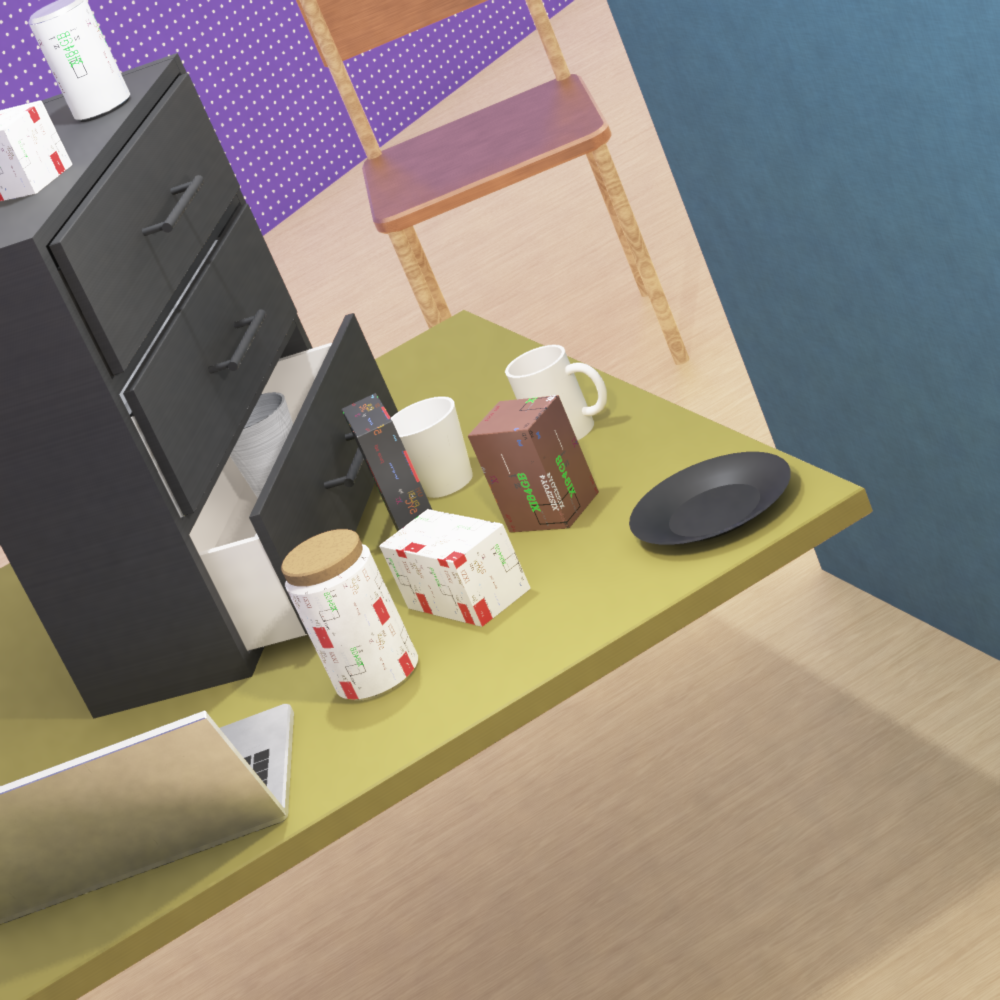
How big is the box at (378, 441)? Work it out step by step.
Actual size ≈ 14.1 cm
Opposite edges: (360, 400), (414, 519)
Size in the image = √((414 - 360)² + (519 - 400)²) = 131 px
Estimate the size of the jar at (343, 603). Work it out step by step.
Actual size ≈ 16.7 cm
Opposite edges: (312, 537), (386, 692)
Size in the image = √((386 - 312)² + (692 - 537)²) = 172 px
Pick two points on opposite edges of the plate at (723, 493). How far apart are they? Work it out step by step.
Actual size ≈ 17.0 cm
Opposite edges: (630, 529), (790, 469)
Size in the image = √((790 - 630)² + (529 - 469)²) = 171 px
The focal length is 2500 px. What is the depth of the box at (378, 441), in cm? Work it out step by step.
Depth = focal length × actual size / size in the image = 2500 × 14.1 / 131 = 269.1 cm
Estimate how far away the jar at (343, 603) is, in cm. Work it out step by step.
Depth = focal length × actual size / size in the image = 2500 × 16.7 / 172 = 242.7 cm
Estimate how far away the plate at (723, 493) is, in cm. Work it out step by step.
Depth = focal length × actual size / size in the image = 2500 × 17.0 / 171 = 248.5 cm
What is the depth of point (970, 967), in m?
2.74
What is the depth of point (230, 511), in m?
2.92
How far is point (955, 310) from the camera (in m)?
2.86
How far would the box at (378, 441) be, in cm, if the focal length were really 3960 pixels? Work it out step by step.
Depth = focal length × actual size / size in the image = 3960 × 14.1 / 131 = 426.2 cm
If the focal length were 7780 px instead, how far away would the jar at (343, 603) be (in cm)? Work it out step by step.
Depth = focal length × actual size / size in the image = 7780 × 16.7 / 172 = 755.4 cm
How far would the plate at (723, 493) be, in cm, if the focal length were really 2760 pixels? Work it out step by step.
Depth = focal length × actual size / size in the image = 2760 × 17.0 / 171 = 274.4 cm
